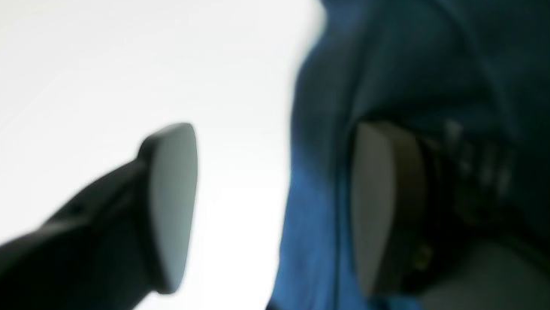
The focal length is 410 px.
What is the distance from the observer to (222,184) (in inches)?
7.53

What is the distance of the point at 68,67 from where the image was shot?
9.96 inches

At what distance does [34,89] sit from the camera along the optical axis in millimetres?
274

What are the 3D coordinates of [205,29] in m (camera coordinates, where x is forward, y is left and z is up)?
(0.193, 0.032, 0.058)

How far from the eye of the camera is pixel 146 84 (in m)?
0.217

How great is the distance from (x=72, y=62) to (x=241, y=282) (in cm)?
16.9

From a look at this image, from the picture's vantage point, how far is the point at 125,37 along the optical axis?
0.224m

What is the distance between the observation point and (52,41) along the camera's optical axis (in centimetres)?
26.2

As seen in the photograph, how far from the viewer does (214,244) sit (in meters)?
0.196

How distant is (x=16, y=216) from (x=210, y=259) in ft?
0.601

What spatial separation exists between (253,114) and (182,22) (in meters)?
0.062

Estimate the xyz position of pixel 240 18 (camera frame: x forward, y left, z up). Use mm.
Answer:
(182, 15, 59)

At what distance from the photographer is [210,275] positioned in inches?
7.77

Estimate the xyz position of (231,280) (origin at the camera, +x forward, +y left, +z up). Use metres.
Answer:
(0.190, 0.020, -0.059)

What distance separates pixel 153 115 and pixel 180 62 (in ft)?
0.106

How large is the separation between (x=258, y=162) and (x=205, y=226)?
0.045 meters

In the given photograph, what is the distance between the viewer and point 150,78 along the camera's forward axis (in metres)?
0.215
